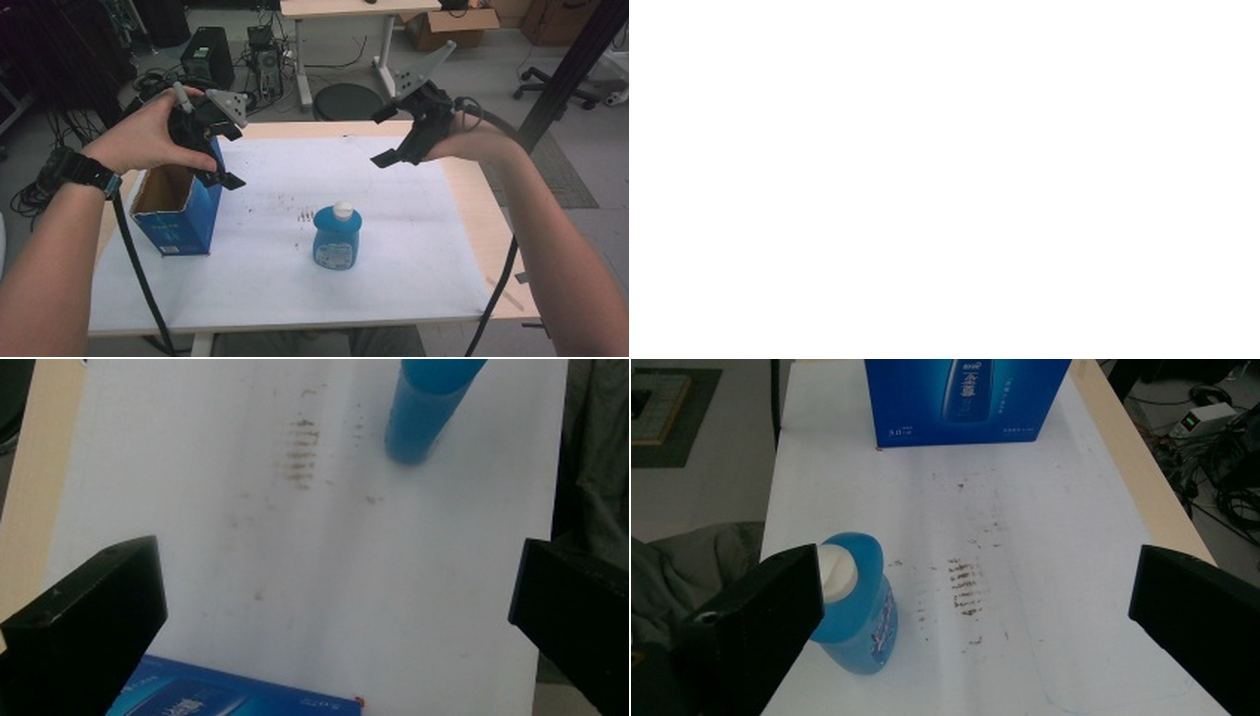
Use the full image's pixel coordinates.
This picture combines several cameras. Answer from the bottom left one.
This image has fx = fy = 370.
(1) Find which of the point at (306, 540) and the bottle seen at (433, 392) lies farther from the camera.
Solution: the point at (306, 540)
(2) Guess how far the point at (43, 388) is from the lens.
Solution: 43.7 centimeters
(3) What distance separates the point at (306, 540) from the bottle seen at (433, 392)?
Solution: 18.5 centimeters
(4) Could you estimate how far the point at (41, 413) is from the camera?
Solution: 43.4 centimeters
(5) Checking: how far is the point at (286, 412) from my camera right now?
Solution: 38.0 centimeters
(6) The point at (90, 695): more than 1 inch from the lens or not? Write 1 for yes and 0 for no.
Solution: 1
